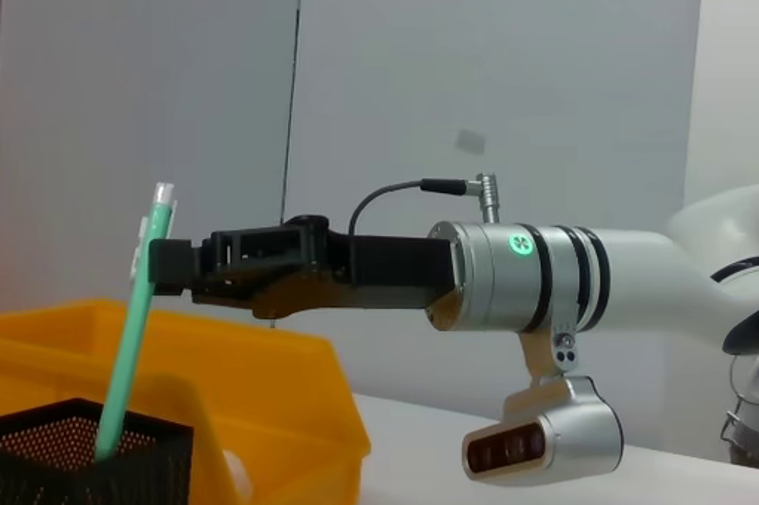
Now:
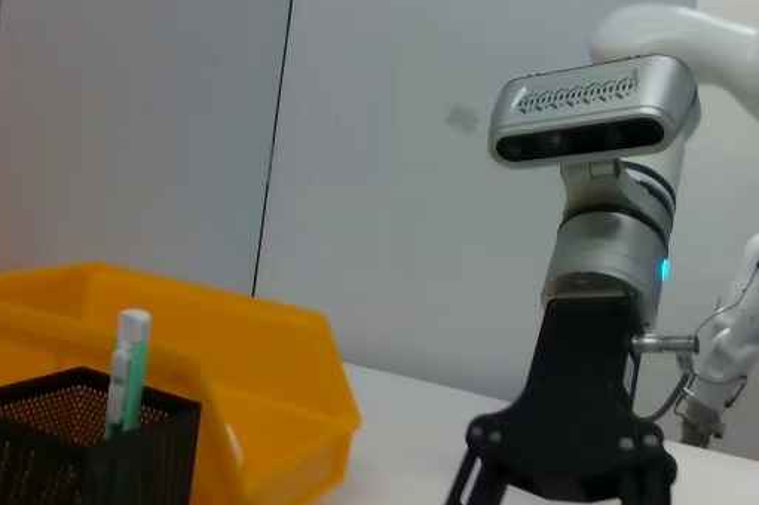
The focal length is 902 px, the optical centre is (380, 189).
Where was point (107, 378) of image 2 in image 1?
[101, 407]
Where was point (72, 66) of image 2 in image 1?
[73, 106]
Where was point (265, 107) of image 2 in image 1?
[275, 141]
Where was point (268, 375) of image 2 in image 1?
[275, 403]
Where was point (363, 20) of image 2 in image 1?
[367, 49]
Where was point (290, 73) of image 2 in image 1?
[299, 106]
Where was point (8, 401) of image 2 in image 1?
[0, 433]
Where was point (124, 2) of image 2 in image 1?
[124, 42]
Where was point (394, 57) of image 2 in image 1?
[400, 84]
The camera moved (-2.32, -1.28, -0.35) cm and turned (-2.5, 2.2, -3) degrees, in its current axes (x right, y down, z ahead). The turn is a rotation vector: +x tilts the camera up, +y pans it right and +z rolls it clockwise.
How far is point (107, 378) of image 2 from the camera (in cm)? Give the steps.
Match in image 1: (101, 407)
Lens distortion: small
With the camera's turn undone = (101, 407) rotated by (2.5, -2.2, 3) degrees = (55, 353)
Shift in x = 55 − 107 = -52 px
Pixels from centre = 55 − 380 = -325 px
Depth = (focal length × move right − pixels from centre × move ahead) / shift = (902 × (-2.32) − (-325) × (-0.35)) / (-52) = (-2092.64 − 113.75) / (-52) = -2206.39 / (-52) = 42.4 cm
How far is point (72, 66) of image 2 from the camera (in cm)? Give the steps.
Match in image 1: (73, 106)
Lens distortion: small
With the camera's turn undone = (73, 106) rotated by (2.5, -2.2, 3) degrees = (38, 47)
Shift in x = 38 − 72 = -34 px
Pixels from centre = 38 − 380 = -342 px
Depth = (focal length × move right − pixels from centre × move ahead) / shift = (902 × (-2.32) − (-342) × (-0.35)) / (-34) = (-2092.64 − 119.7) / (-34) = -2212.34 / (-34) = 65.1 cm
